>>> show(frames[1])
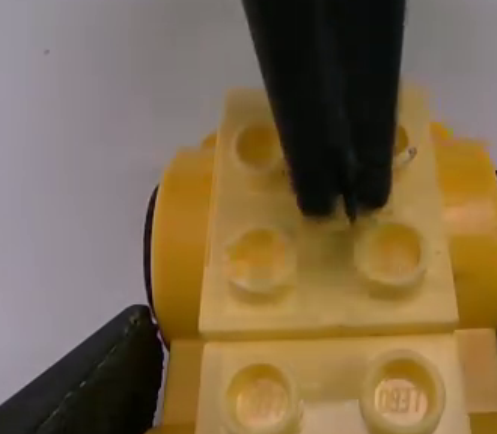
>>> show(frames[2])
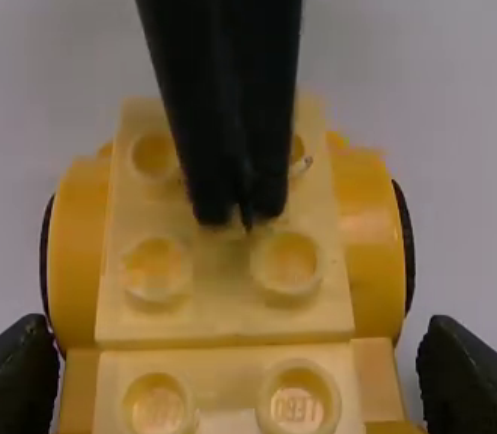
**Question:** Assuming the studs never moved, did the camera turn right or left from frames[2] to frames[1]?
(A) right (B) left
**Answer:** (B)

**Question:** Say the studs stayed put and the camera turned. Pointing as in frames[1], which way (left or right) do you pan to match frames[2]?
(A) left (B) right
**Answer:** (B)

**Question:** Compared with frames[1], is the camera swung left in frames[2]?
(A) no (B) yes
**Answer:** (A)

